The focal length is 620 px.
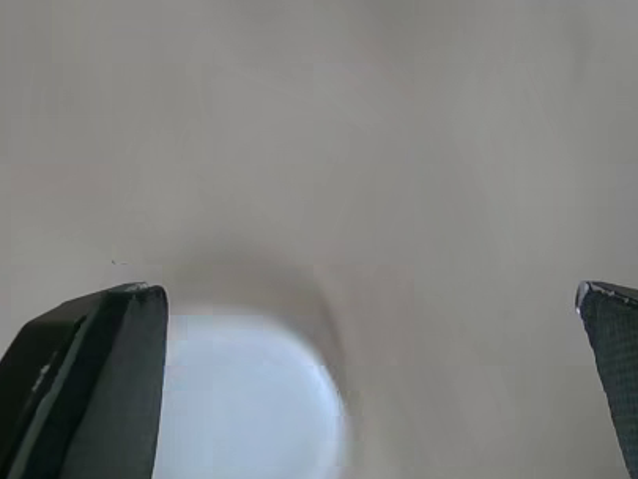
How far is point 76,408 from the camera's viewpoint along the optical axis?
62mm

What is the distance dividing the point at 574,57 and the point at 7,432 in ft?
0.564

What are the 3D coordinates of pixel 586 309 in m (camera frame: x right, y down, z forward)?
(0.044, 0.012, 0.100)

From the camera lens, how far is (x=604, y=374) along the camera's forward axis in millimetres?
94

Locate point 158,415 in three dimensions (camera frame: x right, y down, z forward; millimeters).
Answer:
(-24, 27, 92)

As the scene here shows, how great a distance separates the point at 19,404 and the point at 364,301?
11.8cm

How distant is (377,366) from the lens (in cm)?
17.1

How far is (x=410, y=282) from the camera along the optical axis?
17.2 centimetres

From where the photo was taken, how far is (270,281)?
0.166 metres

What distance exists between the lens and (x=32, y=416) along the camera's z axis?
0.059 m

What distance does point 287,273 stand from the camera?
0.547 ft

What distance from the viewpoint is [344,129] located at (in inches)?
6.60

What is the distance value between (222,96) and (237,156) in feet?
0.052

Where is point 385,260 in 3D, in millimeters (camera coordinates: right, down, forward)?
(19, 6, 171)

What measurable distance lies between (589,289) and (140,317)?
7.0cm

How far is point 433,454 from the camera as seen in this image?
16.8 cm
